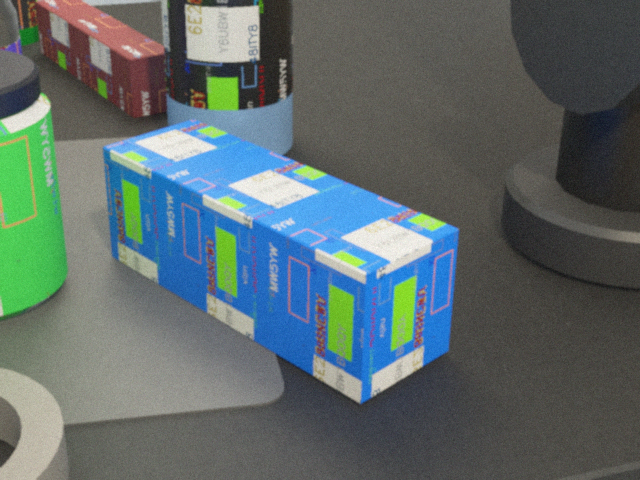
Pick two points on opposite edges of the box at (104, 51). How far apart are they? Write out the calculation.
Physical span ≈ 5.8 cm
Edges: (84, 81), (124, 24)
Apparent span = √((124 - 84)² + (81 - 24)²) = 70 px
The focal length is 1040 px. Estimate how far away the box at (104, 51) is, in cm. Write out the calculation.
Distance = focal length · physical span / apparent span = 1040 · 5.8 / 70 = 86.2 cm
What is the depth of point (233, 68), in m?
0.673
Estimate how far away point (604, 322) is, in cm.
53.4
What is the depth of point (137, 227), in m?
0.555
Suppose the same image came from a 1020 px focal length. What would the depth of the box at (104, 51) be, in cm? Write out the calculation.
Distance = focal length · physical span / apparent span = 1020 · 5.8 / 70 = 84.5 cm
